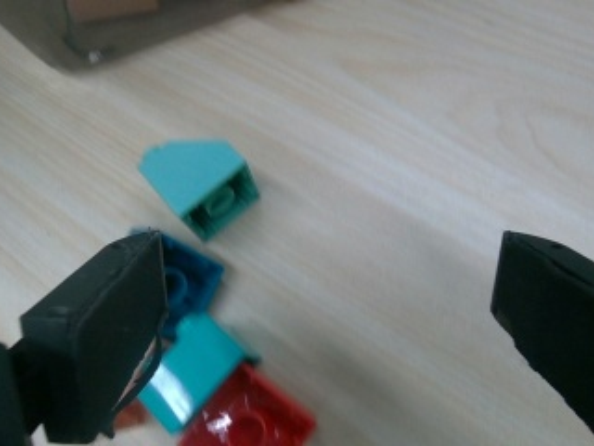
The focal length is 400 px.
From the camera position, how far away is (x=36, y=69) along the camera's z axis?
0.217 metres

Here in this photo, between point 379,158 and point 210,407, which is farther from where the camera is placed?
point 379,158

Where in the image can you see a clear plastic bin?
(116,32)

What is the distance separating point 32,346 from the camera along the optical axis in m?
0.060

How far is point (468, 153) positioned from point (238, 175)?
0.327 ft

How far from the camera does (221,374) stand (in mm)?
122

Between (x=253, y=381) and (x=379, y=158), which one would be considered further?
(x=379, y=158)

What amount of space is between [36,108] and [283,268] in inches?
6.20

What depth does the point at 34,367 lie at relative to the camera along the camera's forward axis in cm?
6.0

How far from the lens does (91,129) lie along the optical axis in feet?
0.653

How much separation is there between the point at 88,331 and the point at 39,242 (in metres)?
0.143

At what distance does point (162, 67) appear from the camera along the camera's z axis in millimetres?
208

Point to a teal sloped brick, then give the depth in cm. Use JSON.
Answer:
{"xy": [201, 186], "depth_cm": 14.6}

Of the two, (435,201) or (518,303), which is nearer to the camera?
(518,303)

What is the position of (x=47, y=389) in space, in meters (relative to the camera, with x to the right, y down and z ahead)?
(-0.038, 0.026, 0.061)

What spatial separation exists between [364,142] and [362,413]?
0.111 m

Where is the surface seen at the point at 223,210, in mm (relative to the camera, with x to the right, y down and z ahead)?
(-30, -5, 164)

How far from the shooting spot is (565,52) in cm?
18.9

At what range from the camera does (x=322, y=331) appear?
154mm
